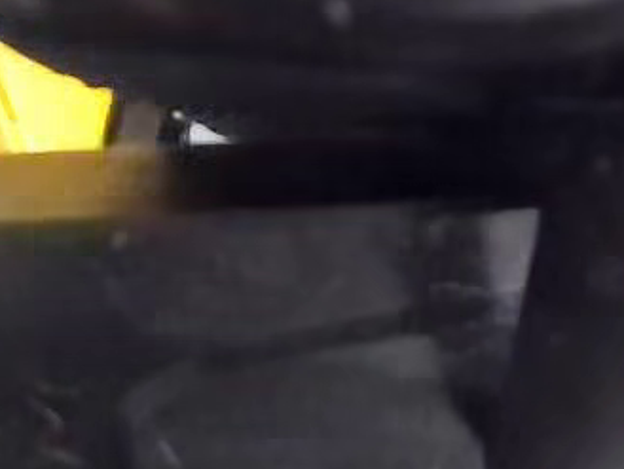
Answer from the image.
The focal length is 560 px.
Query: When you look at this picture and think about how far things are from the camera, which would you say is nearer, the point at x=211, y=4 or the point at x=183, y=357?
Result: point at x=211, y=4
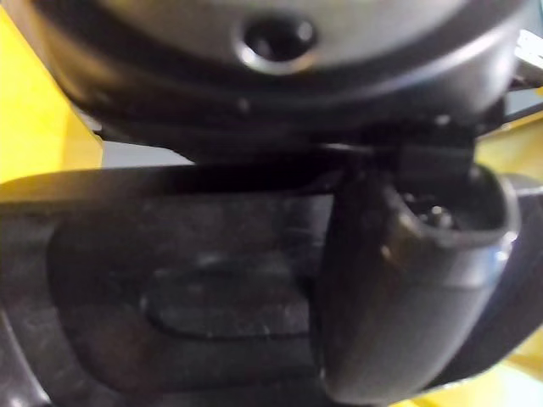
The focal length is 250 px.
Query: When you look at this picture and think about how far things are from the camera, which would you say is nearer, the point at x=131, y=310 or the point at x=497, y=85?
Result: point at x=497, y=85
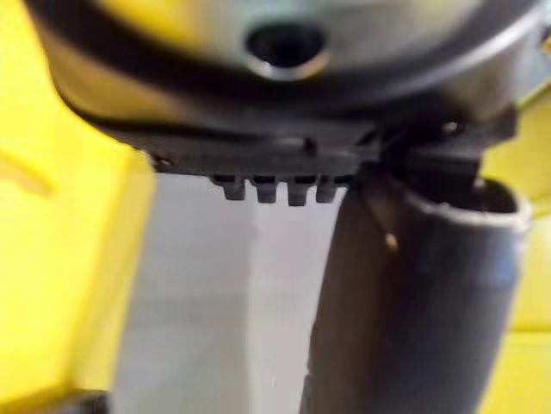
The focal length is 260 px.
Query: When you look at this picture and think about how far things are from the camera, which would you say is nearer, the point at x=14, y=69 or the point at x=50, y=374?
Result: point at x=14, y=69
